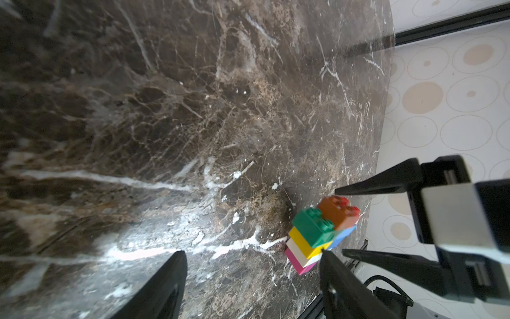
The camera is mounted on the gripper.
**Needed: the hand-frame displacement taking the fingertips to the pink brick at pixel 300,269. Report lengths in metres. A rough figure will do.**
0.06m right, 0.11m down and 0.07m forward

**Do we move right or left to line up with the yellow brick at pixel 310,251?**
right

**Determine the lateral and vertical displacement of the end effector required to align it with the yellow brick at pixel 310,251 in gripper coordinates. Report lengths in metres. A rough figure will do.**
0.06m right and 0.08m down

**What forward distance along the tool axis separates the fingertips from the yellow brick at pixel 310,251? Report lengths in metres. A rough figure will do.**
0.06m

